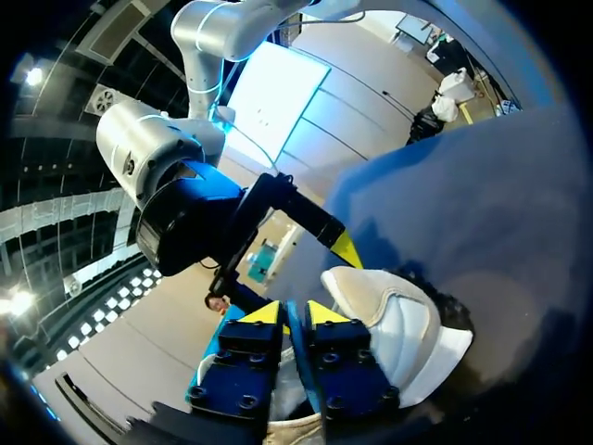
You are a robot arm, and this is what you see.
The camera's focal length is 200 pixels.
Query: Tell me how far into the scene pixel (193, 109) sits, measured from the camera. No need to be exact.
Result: 0.5 meters
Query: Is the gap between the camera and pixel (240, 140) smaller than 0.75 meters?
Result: No
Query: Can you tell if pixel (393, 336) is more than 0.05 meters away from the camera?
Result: Yes
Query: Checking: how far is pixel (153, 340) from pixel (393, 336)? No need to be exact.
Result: 2.4 meters
